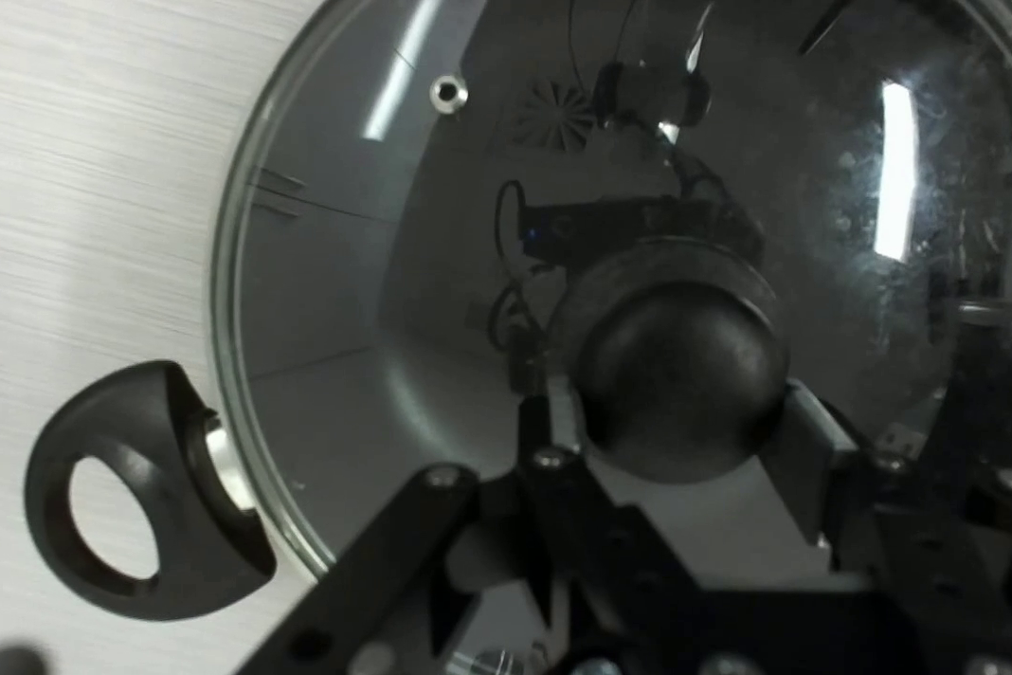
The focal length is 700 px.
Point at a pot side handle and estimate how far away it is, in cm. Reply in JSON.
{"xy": [130, 423], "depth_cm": 21.8}
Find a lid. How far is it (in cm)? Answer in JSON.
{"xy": [522, 159], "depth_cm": 20.5}
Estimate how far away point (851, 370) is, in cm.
21.2
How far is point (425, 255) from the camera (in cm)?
21.4
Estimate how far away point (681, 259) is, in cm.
16.5
